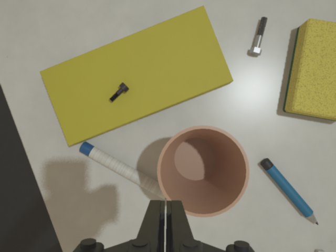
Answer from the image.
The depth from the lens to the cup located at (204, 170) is 13.8 inches.
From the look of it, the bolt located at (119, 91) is 12.7 inches from the camera.
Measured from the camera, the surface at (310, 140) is 13.8 inches away.
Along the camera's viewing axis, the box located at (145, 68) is 13.0 inches out.
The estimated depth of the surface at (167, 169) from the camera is 11.7 inches.
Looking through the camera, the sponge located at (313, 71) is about 12.6 inches away.
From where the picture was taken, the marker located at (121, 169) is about 13.5 inches away.
